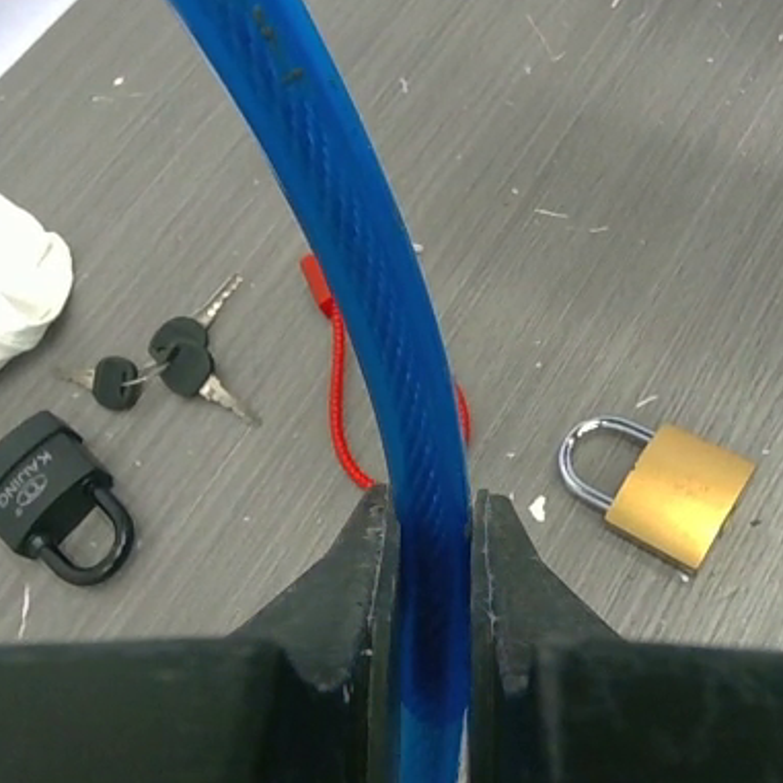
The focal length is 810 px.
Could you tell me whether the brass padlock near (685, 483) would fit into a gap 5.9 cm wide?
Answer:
yes
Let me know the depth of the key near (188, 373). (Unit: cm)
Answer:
~39.4 cm
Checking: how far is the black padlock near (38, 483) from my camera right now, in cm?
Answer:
~36.8 cm
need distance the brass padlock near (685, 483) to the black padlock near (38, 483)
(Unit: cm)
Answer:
~28.4 cm
